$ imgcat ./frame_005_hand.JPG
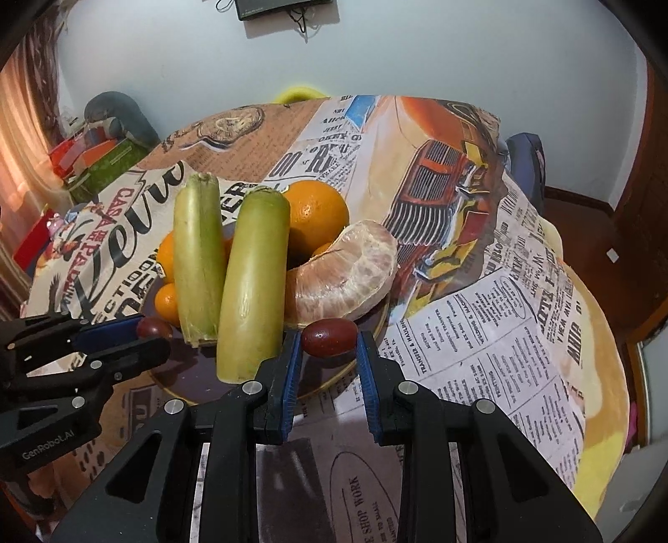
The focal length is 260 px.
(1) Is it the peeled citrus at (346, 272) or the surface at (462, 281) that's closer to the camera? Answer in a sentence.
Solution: The nearer one is the peeled citrus at (346, 272).
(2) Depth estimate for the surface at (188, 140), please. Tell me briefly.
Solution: Looks like 0.381 metres.
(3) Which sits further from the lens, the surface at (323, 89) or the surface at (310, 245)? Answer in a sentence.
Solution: My answer is the surface at (323, 89).
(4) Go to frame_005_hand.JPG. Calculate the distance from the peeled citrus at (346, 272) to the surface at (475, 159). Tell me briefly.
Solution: Just about 0.262 metres.
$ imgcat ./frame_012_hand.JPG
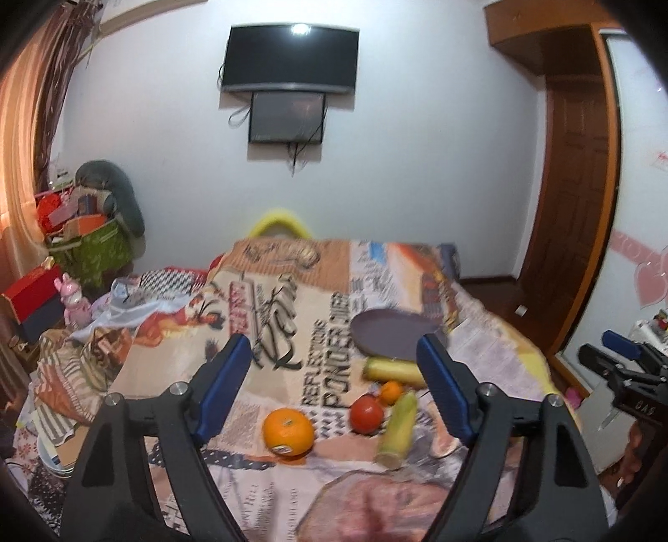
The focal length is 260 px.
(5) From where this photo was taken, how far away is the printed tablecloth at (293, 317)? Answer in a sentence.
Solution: The camera is 0.513 metres from the printed tablecloth at (293, 317).
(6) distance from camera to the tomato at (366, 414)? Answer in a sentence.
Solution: That's 0.279 metres.
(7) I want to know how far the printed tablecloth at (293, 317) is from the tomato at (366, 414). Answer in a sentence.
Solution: They're about 0.278 metres apart.
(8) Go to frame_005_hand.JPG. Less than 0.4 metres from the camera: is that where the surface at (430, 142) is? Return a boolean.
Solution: true
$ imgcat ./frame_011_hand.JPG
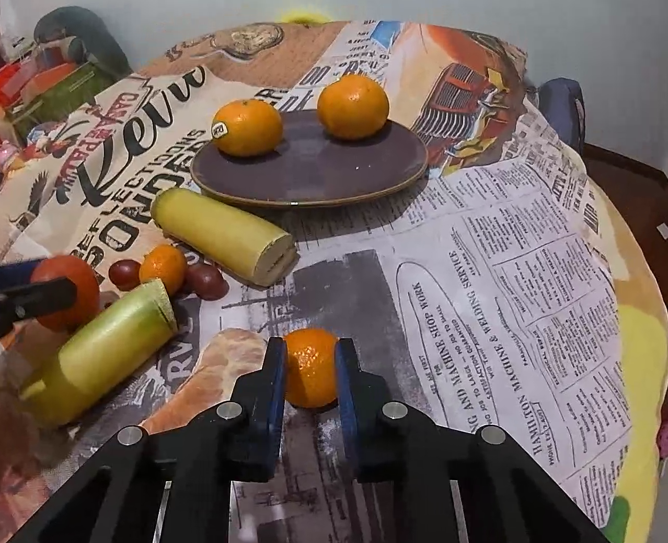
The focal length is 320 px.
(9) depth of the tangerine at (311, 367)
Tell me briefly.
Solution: 0.130 metres or so.
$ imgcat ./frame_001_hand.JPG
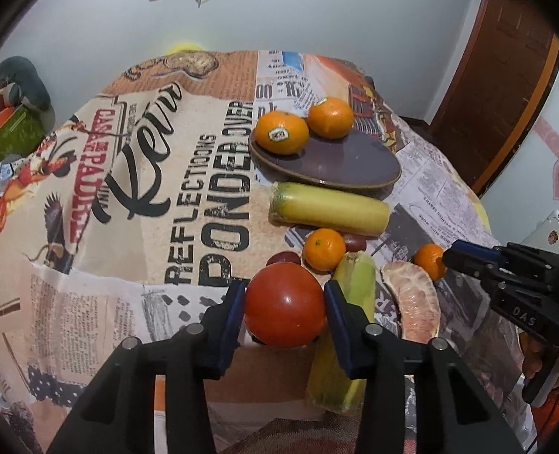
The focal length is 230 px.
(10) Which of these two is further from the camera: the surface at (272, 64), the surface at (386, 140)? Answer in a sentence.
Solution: The more distant is the surface at (272, 64).
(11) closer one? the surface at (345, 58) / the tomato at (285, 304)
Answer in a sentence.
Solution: The tomato at (285, 304) is closest.
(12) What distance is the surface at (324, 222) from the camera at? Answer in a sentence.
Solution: The camera is 0.198 metres from the surface at (324, 222).
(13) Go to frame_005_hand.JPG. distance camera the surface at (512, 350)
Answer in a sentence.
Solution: It's roughly 0.131 metres from the lens.
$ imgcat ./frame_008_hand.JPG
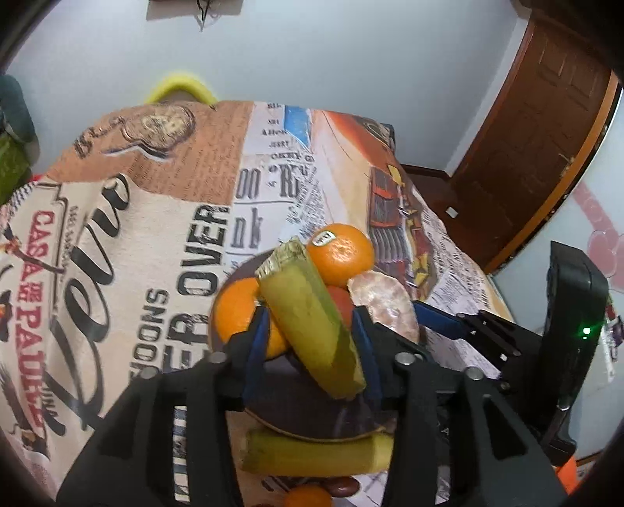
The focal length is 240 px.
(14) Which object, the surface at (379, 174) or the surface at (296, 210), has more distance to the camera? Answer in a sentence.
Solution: It would be the surface at (379, 174).
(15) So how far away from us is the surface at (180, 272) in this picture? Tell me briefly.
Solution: Maybe 0.208 metres.
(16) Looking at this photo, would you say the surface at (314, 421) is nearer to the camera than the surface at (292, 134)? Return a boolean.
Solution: true
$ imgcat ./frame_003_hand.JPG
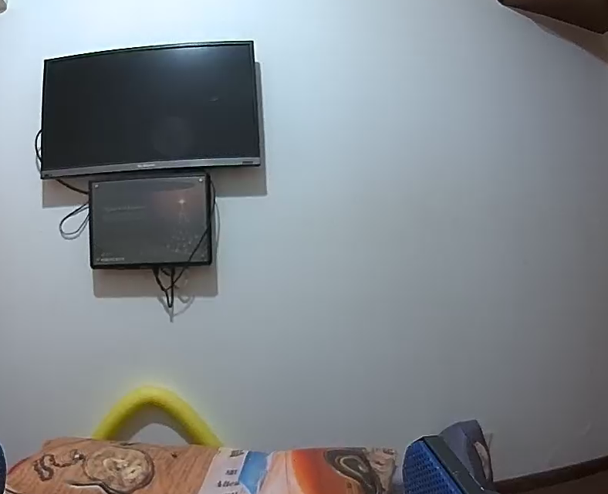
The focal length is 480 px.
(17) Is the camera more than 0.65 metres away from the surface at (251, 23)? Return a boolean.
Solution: true
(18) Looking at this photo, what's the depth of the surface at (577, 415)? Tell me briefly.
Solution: Around 1.787 metres.
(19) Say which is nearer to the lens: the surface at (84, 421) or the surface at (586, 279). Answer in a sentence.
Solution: The surface at (84, 421) is the nearer one.
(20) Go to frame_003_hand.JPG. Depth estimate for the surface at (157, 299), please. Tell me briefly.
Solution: 1.526 metres from the camera.
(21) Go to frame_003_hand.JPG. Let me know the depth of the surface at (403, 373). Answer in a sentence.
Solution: I'd estimate 1.646 metres.
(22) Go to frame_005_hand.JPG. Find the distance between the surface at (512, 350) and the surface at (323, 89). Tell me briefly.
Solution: Roughly 1.228 metres.
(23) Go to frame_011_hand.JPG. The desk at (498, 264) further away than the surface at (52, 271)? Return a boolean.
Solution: true
